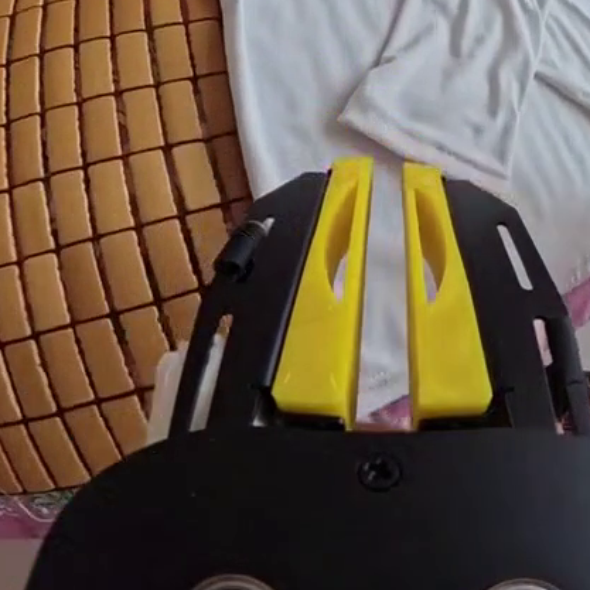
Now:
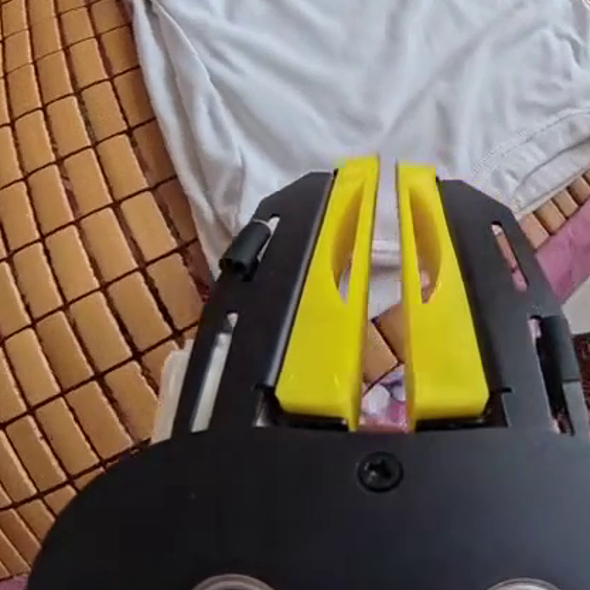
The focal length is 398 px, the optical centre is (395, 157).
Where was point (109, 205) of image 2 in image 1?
[160, 147]
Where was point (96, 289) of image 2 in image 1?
[131, 227]
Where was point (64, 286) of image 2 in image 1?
[97, 218]
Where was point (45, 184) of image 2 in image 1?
[99, 113]
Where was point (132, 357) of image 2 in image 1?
[153, 302]
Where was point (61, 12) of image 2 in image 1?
out of view
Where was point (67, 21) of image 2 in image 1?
out of view
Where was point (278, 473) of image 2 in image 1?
on the gripper
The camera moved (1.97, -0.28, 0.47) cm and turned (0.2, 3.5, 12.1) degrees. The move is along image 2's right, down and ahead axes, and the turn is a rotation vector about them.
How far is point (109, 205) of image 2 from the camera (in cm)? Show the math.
Same point in image 1: (160, 147)
Lens distortion: too large to triangulate
Depth ≈ 21.1 cm
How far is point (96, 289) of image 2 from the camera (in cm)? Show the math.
Same point in image 1: (131, 227)
Lens distortion: too large to triangulate
Depth ≈ 18.8 cm
